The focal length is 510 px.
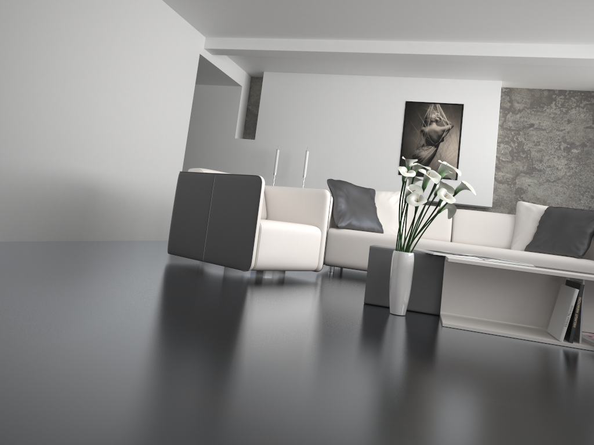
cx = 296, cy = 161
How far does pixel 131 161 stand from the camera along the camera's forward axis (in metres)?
5.05

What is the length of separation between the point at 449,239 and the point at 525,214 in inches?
27.8

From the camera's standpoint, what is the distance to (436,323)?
244 centimetres

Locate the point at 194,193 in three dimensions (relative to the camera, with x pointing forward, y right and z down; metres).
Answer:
(3.64, -0.73, 0.23)

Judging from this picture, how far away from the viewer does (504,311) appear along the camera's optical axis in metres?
2.57

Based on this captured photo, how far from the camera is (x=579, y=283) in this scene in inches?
91.9

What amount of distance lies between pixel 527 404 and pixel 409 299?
1395 mm

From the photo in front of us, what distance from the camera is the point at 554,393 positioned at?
1.47 meters

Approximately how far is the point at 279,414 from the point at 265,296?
157cm

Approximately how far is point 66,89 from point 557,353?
3812mm

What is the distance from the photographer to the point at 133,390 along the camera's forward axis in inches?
42.7

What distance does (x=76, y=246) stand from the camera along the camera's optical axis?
3923mm

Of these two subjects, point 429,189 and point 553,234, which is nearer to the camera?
point 553,234

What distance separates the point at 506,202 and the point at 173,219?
4.60m

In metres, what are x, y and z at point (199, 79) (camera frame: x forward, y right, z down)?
(7.44, -1.42, -1.19)

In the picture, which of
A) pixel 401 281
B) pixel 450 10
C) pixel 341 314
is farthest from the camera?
pixel 450 10

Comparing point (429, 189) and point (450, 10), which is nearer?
point (450, 10)

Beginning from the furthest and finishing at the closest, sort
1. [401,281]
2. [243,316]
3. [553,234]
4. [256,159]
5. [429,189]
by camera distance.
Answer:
[256,159]
[429,189]
[553,234]
[401,281]
[243,316]

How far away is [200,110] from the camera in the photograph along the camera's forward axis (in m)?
7.66

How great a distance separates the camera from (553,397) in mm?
1430

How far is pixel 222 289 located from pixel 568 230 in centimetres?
300

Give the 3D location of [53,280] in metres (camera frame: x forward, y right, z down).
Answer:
(2.30, -1.10, 0.54)

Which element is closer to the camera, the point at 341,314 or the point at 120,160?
the point at 341,314
